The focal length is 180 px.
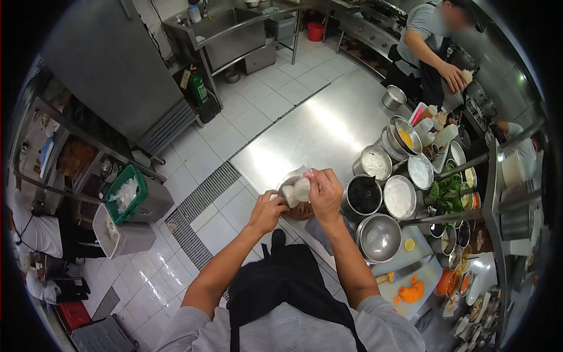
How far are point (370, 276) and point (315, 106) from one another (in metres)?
0.693

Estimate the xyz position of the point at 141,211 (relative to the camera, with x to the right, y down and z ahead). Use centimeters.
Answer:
(-112.6, 22.6, 112.5)

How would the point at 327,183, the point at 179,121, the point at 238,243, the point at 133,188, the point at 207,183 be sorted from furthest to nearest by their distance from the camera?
the point at 207,183, the point at 179,121, the point at 133,188, the point at 238,243, the point at 327,183

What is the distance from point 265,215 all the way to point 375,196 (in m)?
0.398

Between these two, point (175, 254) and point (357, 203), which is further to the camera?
point (175, 254)

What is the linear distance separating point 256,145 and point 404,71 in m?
1.145

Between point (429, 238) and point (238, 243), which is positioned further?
point (429, 238)

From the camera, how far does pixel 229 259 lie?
15.54 inches

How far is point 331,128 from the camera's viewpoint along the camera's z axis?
0.718 metres

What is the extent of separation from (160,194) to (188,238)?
54.8 centimetres

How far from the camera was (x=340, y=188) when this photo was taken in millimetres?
371

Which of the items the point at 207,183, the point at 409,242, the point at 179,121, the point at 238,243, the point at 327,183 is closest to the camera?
the point at 327,183

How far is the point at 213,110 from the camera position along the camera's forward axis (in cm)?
163.6

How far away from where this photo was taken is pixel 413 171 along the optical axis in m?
0.607

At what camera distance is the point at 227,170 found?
5.232ft

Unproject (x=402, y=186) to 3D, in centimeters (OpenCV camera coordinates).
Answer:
(45.9, 0.9, 57.2)

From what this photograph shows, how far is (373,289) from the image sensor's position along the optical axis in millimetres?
339

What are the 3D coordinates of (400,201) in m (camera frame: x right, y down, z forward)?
(0.458, 0.065, 0.580)

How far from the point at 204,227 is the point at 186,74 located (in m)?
1.359

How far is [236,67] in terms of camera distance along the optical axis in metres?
1.670

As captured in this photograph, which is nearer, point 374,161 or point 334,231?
point 334,231

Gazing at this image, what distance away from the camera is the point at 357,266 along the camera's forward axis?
365 mm

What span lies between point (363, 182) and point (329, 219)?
0.275 m
